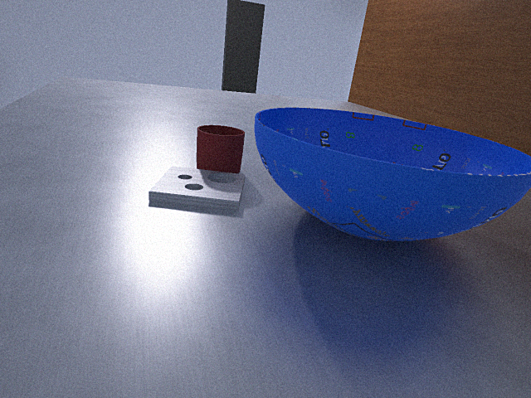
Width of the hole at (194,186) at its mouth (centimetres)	1.9 centimeters
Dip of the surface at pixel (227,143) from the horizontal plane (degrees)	90 deg
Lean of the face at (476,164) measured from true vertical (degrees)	22 deg
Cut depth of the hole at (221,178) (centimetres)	0.7 centimeters
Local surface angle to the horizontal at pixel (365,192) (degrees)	74 deg
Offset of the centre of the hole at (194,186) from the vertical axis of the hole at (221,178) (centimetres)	4.3 centimeters
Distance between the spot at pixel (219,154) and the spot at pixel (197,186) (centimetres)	6.2 centimeters
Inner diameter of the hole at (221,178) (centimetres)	3.2 centimeters
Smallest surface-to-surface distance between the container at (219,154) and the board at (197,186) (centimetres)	0.8 centimeters
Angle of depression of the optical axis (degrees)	22 deg
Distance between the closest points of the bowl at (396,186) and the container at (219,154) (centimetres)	4.8 centimeters
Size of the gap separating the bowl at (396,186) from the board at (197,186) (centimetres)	3.9 centimeters
